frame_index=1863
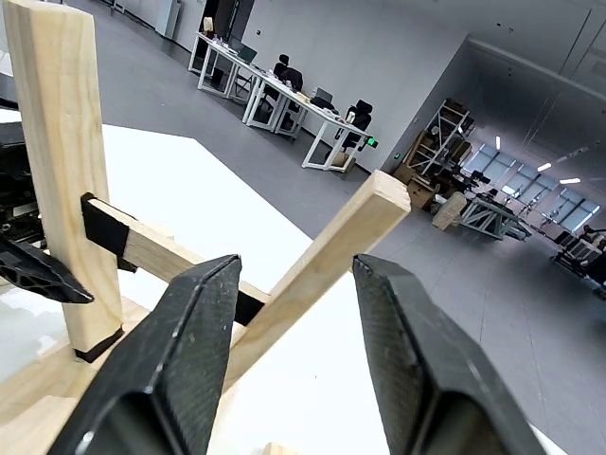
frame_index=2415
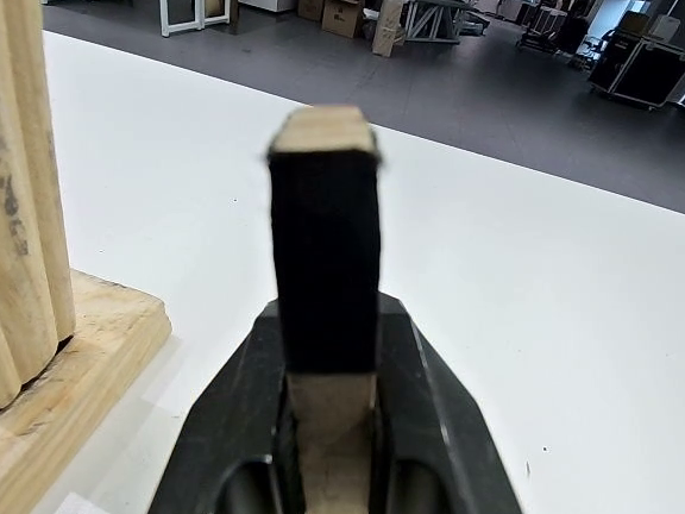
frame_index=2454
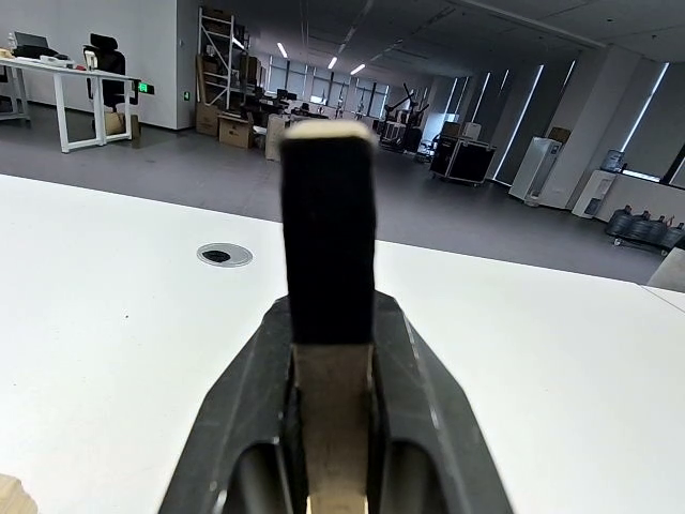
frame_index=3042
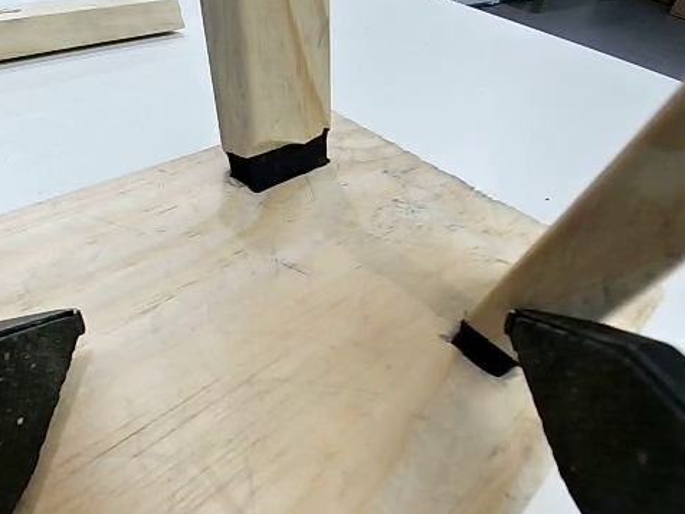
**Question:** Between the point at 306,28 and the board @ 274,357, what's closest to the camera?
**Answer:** The board @ 274,357.

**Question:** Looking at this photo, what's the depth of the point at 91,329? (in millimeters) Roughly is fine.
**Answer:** Approx. 104 mm.

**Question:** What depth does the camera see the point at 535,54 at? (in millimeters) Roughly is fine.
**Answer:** Approx. 342 mm.

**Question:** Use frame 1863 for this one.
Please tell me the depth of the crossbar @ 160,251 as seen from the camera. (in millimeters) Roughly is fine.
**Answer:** Approx. 152 mm.

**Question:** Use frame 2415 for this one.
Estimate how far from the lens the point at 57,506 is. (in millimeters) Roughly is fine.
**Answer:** Approx. 112 mm.

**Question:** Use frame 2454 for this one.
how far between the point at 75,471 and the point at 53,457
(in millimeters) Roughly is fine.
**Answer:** Approx. 15 mm.

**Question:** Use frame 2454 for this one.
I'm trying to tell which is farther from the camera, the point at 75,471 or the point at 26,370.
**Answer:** The point at 26,370.

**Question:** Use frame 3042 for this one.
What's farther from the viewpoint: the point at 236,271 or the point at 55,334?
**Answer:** The point at 236,271.

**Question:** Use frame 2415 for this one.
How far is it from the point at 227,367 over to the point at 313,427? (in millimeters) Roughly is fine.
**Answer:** Approx. 18 mm.

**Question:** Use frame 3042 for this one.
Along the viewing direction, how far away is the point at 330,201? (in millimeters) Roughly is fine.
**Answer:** Approx. 161 mm.

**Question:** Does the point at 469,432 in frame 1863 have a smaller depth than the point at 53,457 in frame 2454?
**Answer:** Yes.

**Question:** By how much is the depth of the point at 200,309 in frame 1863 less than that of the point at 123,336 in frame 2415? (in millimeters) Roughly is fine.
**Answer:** 72 mm.

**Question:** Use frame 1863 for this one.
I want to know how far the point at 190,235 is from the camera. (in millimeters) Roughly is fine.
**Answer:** Approx. 452 mm.

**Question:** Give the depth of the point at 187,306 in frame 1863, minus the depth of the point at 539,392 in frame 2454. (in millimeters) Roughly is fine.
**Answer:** -195 mm.

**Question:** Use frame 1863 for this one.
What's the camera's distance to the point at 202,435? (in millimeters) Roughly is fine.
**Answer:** Approx. 76 mm.

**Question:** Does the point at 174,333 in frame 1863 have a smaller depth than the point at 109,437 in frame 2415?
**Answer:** Yes.

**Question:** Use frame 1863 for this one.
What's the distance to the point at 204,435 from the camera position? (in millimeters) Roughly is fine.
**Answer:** Approx. 78 mm.

